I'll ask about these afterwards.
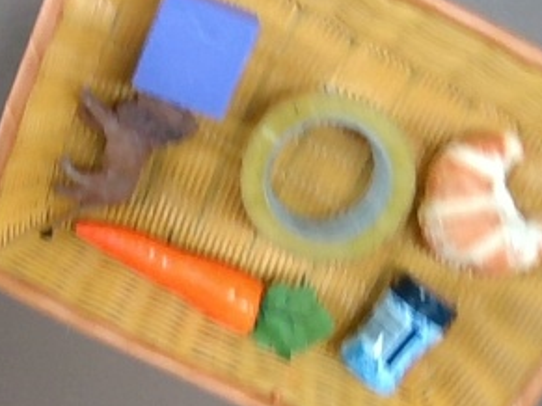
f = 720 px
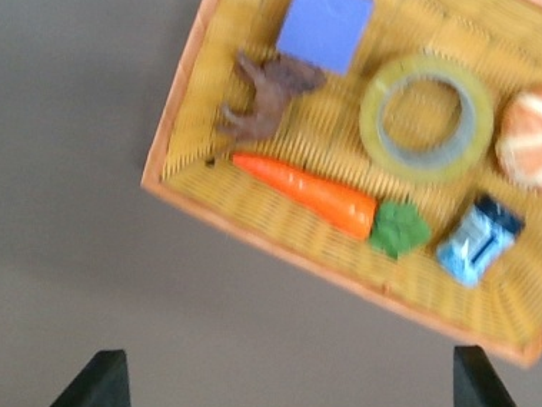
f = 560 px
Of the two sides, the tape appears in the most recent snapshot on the right.
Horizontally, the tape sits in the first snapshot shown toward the right.
